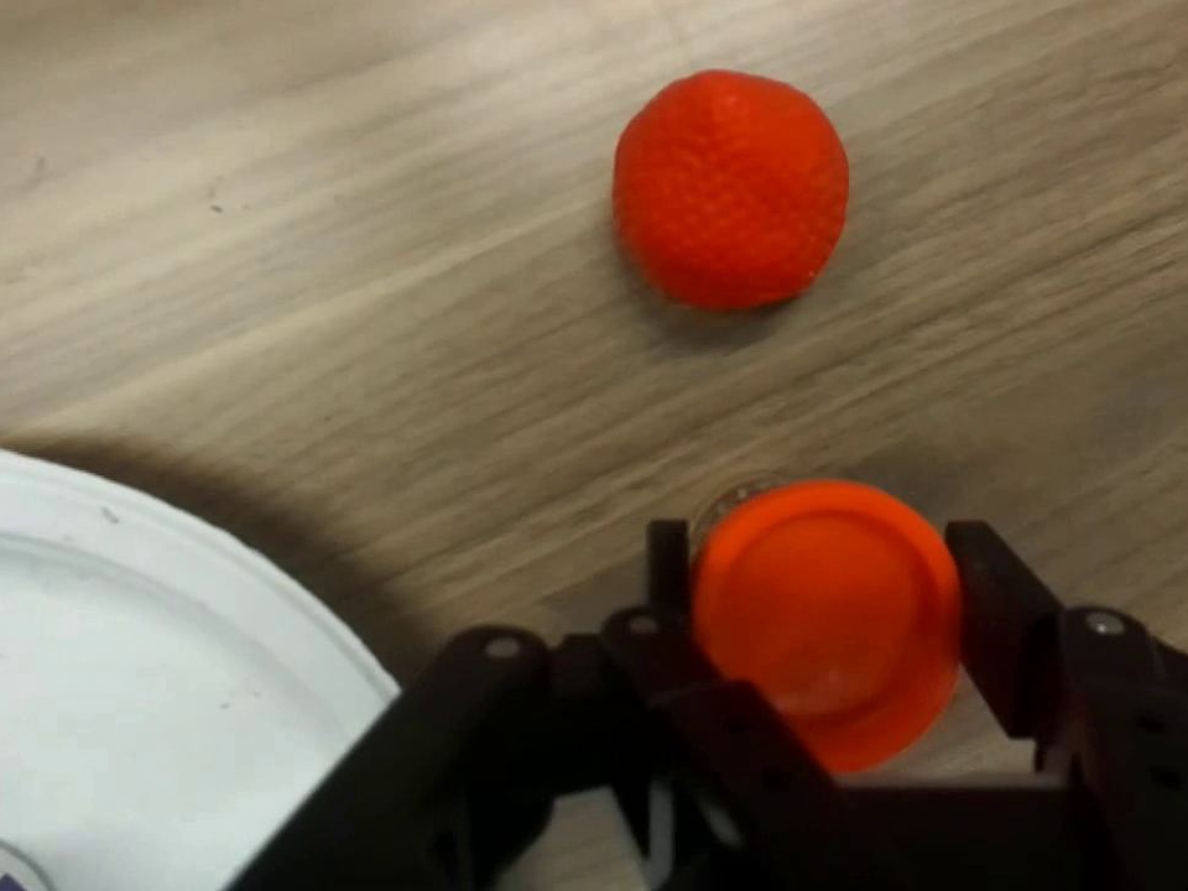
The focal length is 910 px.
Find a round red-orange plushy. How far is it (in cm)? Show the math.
Pixel: (730, 189)
Edges: (720, 311), (740, 73)
Span in pixels = sqrt((740 - 720)^2 + (311 - 73)^2) = 239 px
Actual span ≈ 4.2 cm
Depth = focal length * actual span / span in pixels = 910 * 4.2 / 239 = 16.0 cm
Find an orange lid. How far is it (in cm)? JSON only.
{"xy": [832, 619], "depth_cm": 15.6}
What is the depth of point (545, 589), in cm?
20.9
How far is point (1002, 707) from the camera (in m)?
0.140
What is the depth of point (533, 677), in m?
0.112
